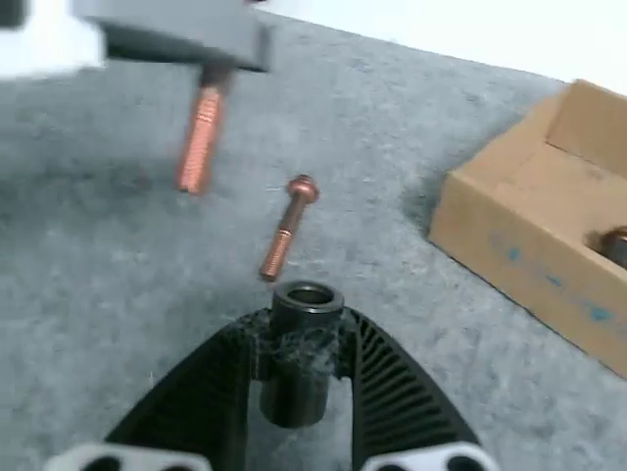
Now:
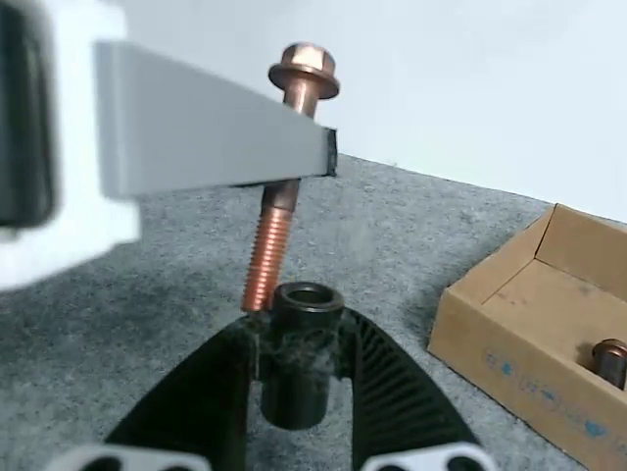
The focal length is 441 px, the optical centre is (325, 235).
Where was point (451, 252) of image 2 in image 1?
[454, 136]
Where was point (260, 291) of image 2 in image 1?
moved
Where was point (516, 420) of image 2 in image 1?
[517, 307]
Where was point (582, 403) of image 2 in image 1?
[590, 289]
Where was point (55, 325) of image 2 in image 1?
[32, 219]
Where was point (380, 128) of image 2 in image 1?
out of view
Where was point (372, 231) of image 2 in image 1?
[370, 114]
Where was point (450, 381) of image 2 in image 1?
[450, 270]
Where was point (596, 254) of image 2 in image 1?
[611, 136]
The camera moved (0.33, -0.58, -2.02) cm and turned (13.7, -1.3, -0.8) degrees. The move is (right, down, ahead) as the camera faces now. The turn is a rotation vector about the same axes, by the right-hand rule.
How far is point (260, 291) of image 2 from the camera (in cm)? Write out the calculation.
In image 1: it moved, so can't triangulate
Depth ≈ 11.8 cm
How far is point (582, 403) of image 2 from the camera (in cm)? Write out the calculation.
In image 1: (590, 289)
Lens distortion: small
Without the rotation = (590, 289) rotated by (-13.7, 1.3, 0.8) degrees = (619, 407)
Disparity in x = 619 - 582 = 37 px
Pixels from centre = 619 - 325 = 294 px
Depth = (focal length × move right - pixels from centre × move ahead) / disparity = (441 × 0.33 - 294 × (-2.02)) / 37 = (145.53 - (-593.88)) / 37 = 739.41 / 37 = 20.0 cm
